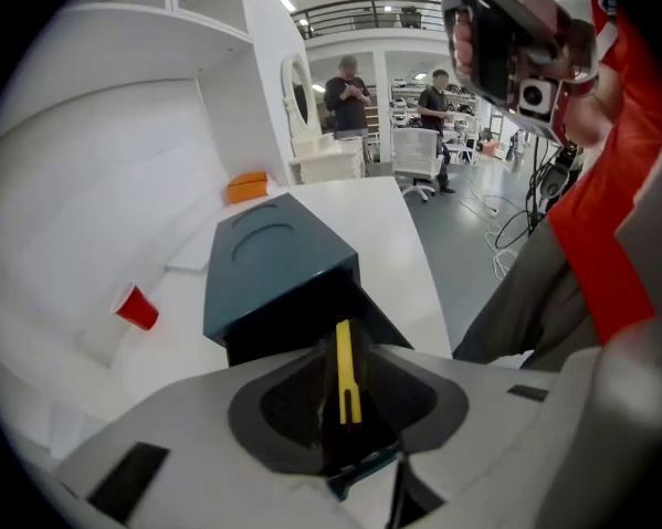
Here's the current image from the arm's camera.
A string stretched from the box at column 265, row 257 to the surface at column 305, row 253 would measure 0.04m.
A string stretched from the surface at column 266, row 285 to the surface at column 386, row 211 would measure 0.26m.
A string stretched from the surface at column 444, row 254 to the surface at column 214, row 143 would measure 1.51m.
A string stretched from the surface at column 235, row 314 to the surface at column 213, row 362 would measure 0.08m.
